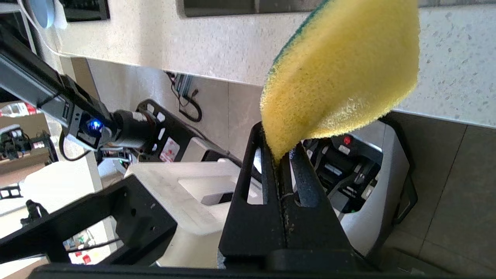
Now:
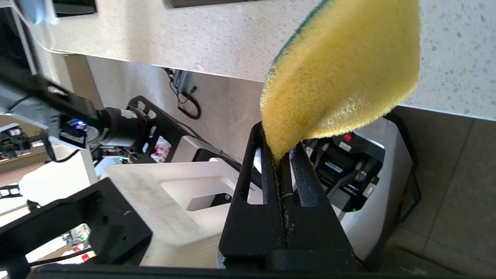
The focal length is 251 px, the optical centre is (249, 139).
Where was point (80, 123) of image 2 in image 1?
[95, 123]
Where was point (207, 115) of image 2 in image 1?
[208, 118]
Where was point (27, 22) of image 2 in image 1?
[36, 26]
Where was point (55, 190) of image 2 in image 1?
[57, 191]
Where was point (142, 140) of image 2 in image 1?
[152, 141]
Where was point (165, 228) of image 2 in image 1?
[187, 219]
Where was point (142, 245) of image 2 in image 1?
[167, 234]
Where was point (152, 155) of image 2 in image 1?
[160, 156]
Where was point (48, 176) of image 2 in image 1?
[50, 178]
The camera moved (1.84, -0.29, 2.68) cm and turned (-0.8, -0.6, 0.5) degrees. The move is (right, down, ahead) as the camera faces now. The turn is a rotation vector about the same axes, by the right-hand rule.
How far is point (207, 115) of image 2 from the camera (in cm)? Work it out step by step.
In image 1: (208, 118)
Lens distortion: small
With the camera's turn undone = (208, 118) rotated by (0.8, 0.6, -0.5) degrees = (210, 115)
Disparity in x = 210 − 207 = 3 px, too small to triangulate
Estimated depth ≈ 175.9 cm
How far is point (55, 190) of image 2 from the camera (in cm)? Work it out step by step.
In image 1: (57, 191)
Lens distortion: small
With the camera's turn undone = (57, 191) rotated by (0.8, 0.6, -0.5) degrees = (62, 189)
Disparity in x = 62 − 55 = 7 px, too small to triangulate
Estimated depth ≈ 135.8 cm
